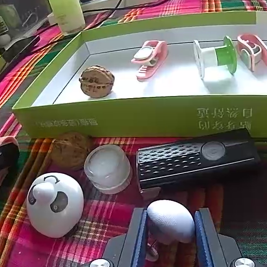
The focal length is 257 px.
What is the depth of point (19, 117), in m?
0.190
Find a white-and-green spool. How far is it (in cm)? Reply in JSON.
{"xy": [215, 58], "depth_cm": 20.0}
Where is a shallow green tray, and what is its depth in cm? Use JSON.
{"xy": [154, 121], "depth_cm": 16.7}
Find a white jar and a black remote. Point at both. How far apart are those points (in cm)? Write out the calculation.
White jar: pixel (108, 167), depth ≈ 14.9 cm
Black remote: pixel (197, 158), depth ≈ 13.5 cm
Offset in the image plane ≈ 5.1 cm
Depth offset = 14.9 − 13.5 = 1.4 cm
Distance = √(offset in the image plane² + depth offset²) = √(5.1² + 1.4²) = 5.3 cm
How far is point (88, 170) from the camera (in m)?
0.151
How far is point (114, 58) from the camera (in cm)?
27.5
